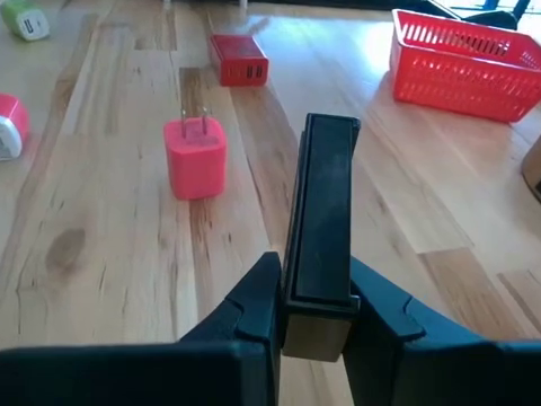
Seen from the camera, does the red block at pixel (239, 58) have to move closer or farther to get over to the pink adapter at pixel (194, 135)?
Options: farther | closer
closer
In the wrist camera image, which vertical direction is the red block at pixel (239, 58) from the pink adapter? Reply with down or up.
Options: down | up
up
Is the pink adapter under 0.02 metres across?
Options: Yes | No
No
